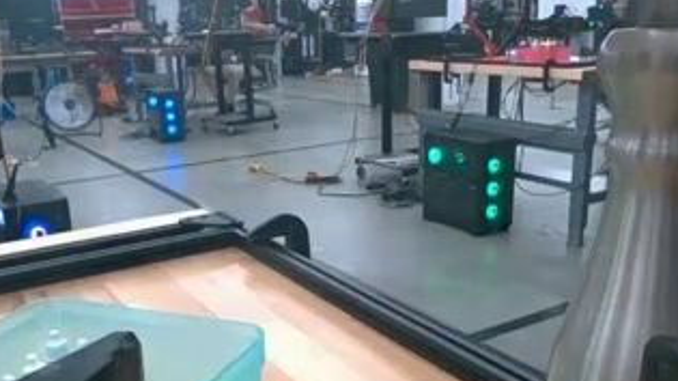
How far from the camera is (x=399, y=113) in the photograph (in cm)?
518.7

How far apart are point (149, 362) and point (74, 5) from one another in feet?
16.416

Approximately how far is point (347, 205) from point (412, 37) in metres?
1.110

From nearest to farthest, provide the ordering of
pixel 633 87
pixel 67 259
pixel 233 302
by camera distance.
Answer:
pixel 633 87
pixel 233 302
pixel 67 259

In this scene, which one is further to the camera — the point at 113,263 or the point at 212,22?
the point at 212,22

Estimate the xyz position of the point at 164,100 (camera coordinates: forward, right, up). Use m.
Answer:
(5.391, -1.337, 0.680)

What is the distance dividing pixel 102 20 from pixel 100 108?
648mm

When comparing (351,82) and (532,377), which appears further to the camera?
(351,82)

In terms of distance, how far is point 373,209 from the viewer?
4.425 m

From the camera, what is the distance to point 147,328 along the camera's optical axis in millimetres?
458

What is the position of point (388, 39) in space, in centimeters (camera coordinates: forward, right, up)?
(427.6, 29.1, 88.6)

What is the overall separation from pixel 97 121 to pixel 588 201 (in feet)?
11.996

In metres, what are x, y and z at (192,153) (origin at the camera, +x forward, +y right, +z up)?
(5.261, -1.103, 0.265)

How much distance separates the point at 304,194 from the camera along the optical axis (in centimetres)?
453.5

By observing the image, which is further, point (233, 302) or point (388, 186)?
point (388, 186)

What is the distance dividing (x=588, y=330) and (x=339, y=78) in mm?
5777

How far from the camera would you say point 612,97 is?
0.203 meters

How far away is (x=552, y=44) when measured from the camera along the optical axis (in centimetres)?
335.5

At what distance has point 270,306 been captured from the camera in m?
0.642

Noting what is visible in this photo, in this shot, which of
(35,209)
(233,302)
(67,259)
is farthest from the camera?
(35,209)

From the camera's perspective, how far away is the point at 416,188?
4.570 meters

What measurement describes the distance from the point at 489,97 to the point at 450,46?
35.2 cm

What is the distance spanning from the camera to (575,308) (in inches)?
8.57
